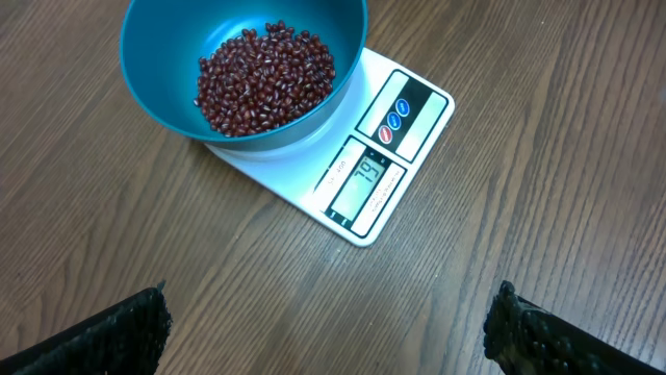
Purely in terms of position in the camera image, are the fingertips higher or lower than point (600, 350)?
The fingertips are higher in the camera image.
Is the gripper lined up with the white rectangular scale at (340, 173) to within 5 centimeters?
Yes.
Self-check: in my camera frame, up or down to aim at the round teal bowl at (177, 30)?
To point right at the round teal bowl, the image-frame shift for the gripper is up.
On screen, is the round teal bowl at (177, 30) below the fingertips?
No.
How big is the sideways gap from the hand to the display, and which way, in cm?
To be in line with the display, the fingertips should slide 3 centimeters right.
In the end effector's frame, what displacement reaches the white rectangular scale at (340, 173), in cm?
In the tool frame, the offset from the fingertips to the white rectangular scale at (340, 173) is 1 centimeter right, 4 centimeters down and 18 centimeters forward.
